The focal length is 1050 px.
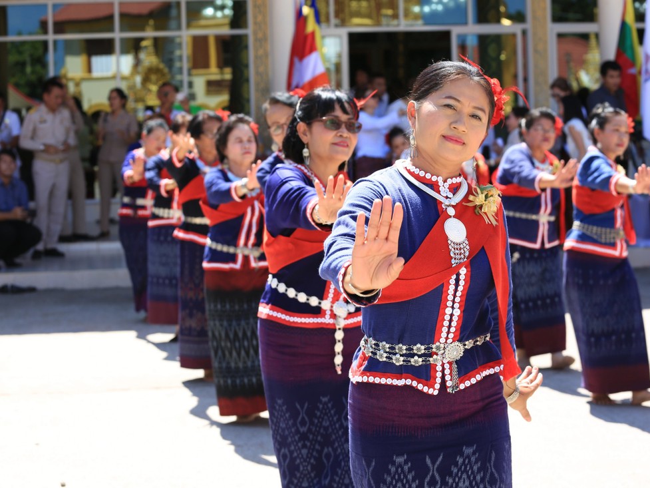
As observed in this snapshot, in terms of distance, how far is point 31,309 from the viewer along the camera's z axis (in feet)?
34.5

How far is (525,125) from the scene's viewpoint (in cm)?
755

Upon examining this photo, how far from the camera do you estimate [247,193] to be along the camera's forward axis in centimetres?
561

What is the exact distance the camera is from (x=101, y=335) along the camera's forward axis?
29.8 feet

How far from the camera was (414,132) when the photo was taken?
9.66 ft

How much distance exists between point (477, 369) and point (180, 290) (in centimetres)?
475

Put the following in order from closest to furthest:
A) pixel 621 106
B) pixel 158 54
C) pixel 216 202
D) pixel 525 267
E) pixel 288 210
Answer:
pixel 288 210
pixel 216 202
pixel 525 267
pixel 621 106
pixel 158 54

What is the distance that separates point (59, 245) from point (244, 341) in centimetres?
815

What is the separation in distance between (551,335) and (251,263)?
2623mm

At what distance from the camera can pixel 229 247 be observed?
5.93 metres

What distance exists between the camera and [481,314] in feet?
9.72

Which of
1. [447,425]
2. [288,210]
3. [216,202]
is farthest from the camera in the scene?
[216,202]

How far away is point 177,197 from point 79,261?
5.33 m

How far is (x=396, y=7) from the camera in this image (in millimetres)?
15125

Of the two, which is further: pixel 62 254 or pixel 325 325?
pixel 62 254

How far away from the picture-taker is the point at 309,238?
155 inches

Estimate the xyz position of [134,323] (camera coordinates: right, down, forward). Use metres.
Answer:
(-1.76, 0.73, 9.69)

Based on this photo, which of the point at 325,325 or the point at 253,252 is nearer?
the point at 325,325

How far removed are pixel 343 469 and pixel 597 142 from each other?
330cm

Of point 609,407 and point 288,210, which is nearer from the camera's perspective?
point 288,210

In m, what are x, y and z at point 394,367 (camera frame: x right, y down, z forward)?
(0.19, 0.33, 2.84)

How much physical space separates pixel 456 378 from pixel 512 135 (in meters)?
9.76

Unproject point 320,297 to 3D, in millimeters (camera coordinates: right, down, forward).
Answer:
(-17, 199, 3928)
